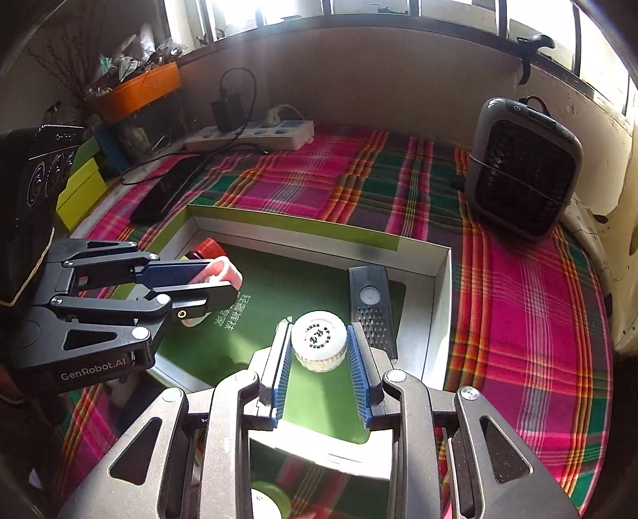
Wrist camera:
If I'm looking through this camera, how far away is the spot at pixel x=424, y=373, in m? 0.131 m
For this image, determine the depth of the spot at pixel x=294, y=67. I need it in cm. 32.2 cm
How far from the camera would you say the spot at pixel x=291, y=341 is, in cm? 10.9 cm
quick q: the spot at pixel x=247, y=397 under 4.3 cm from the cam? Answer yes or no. No
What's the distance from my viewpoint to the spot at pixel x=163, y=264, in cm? 13.4 cm
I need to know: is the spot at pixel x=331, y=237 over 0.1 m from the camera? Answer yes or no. Yes
